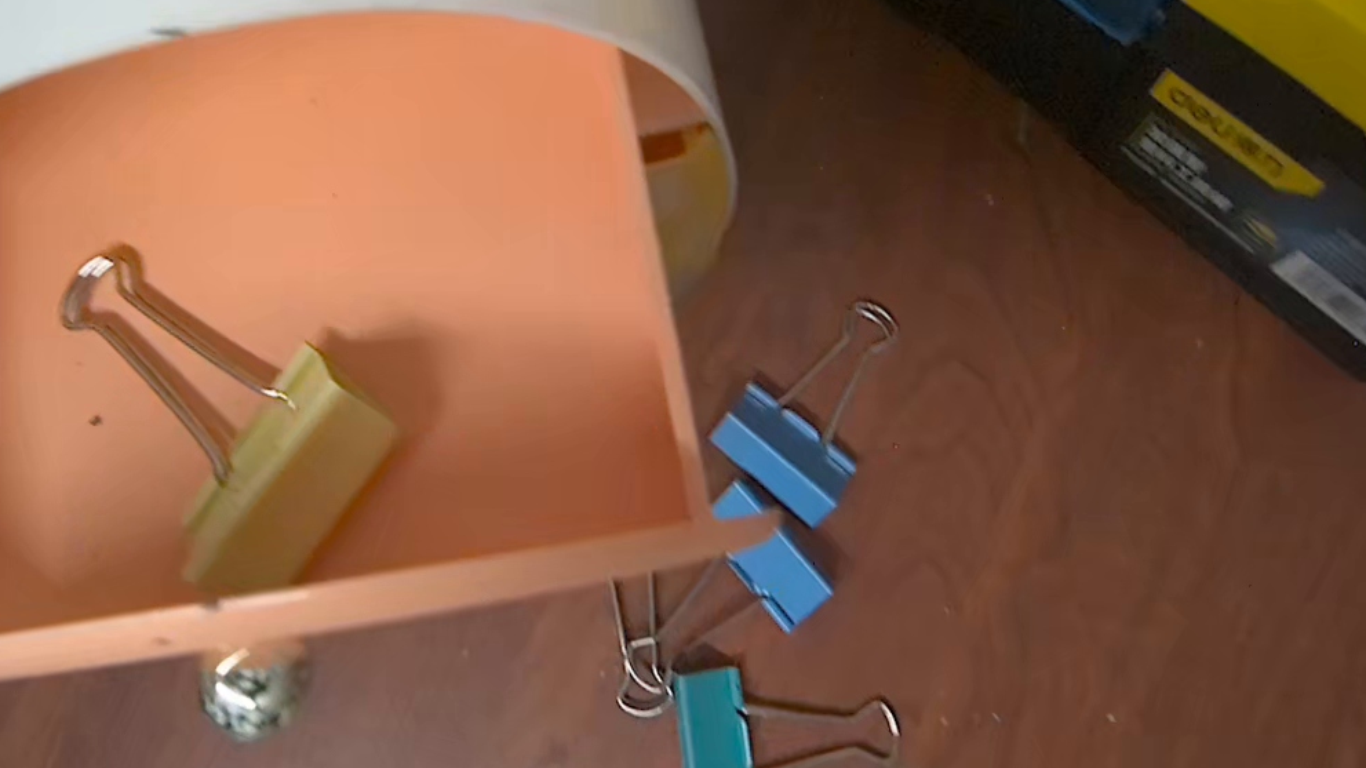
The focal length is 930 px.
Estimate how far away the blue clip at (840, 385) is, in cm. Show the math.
Real size ≈ 8.4 cm
Endpoints: (760, 484), (893, 322)
Size in the image = √((893 − 760)² + (484 − 322)²) = 210 px
Distance from the camera = focal length × real size ÷ size in the image = 930 × 8.4 ÷ 210 = 37.2 cm
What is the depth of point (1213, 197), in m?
0.315
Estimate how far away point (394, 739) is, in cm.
38.1
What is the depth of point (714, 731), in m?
0.348
